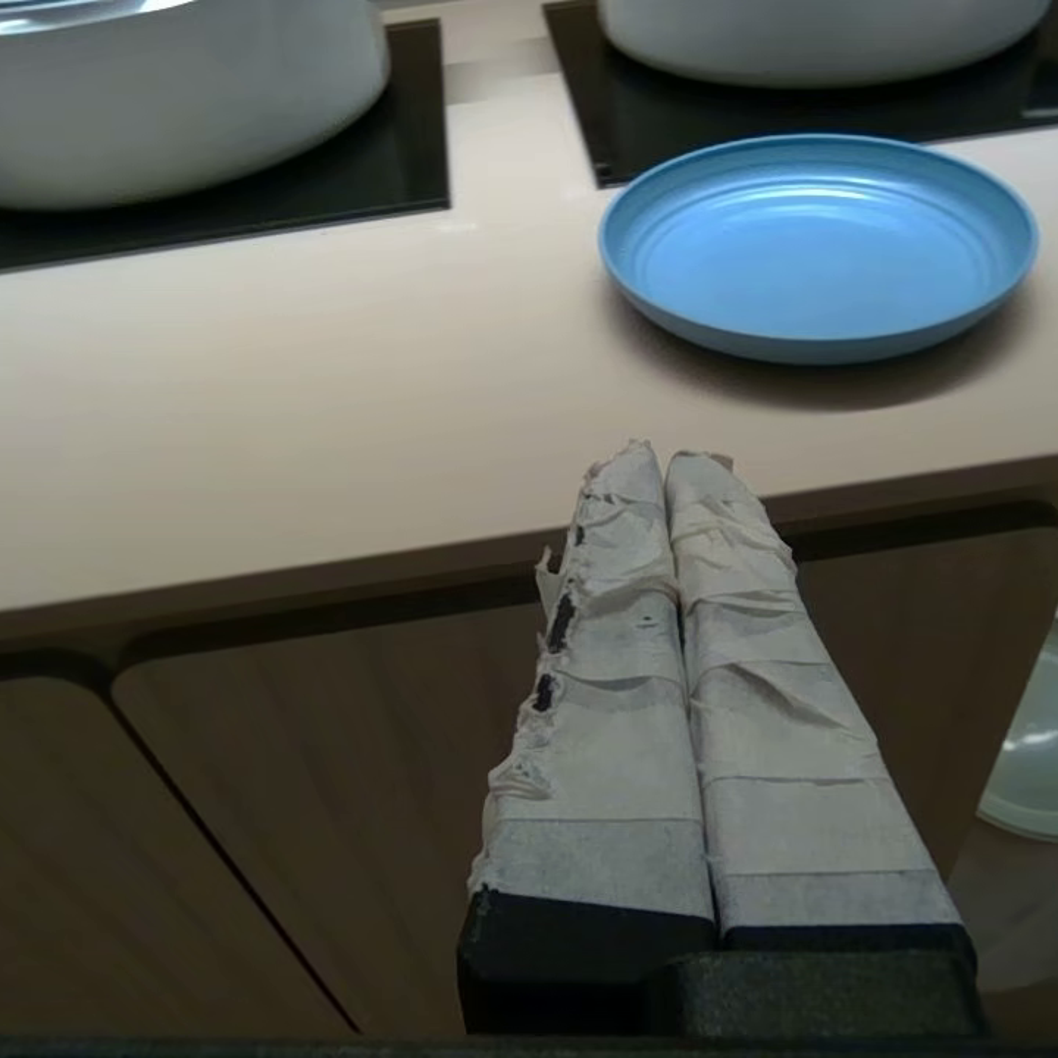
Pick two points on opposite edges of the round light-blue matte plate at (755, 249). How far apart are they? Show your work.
Real size ≈ 19.2 cm
Opposite edges: (601, 249), (1036, 249)
Size in the image = 1036 - 601 = 435 px
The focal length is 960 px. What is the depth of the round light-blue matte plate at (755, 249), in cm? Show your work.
Depth = focal length × real size / size in the image = 960 × 19.2 / 435 = 42.4 cm
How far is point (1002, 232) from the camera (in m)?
0.438
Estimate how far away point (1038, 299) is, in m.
0.431
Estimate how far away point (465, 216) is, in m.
0.536
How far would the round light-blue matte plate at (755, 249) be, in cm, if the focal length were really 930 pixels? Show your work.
Depth = focal length × real size / size in the image = 930 × 19.2 / 435 = 41.0 cm
